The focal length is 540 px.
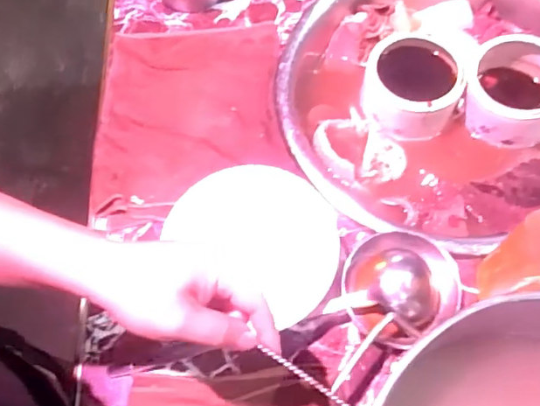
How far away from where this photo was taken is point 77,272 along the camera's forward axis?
14.56 inches

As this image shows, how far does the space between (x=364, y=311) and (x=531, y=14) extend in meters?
0.506

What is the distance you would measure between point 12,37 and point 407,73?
5.161 feet

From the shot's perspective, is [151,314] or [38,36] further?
[38,36]

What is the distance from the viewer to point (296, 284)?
0.525 metres

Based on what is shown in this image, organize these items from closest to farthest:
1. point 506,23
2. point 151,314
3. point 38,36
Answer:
point 151,314 < point 506,23 < point 38,36

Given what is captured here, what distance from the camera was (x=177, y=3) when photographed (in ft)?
2.510

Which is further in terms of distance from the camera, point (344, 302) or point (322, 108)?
point (322, 108)

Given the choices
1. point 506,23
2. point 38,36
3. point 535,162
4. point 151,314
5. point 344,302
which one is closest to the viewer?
point 151,314

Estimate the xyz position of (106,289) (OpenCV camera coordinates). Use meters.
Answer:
(-0.108, 0.056, 0.365)

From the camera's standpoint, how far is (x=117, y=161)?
0.660 metres

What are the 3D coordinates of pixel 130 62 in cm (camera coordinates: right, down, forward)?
(-18.4, -18.6, 71.9)

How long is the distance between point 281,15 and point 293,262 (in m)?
0.386

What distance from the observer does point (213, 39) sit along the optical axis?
0.730 metres

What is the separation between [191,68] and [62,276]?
1.336ft

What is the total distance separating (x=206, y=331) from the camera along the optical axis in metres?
0.372

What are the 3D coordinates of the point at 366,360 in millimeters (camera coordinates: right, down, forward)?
(97, 158, 552)

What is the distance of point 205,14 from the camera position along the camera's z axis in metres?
0.753

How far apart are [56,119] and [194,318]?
1.428 metres

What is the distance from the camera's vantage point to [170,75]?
0.706 m

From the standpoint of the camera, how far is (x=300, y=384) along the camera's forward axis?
0.547 m

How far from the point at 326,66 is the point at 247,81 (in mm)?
146
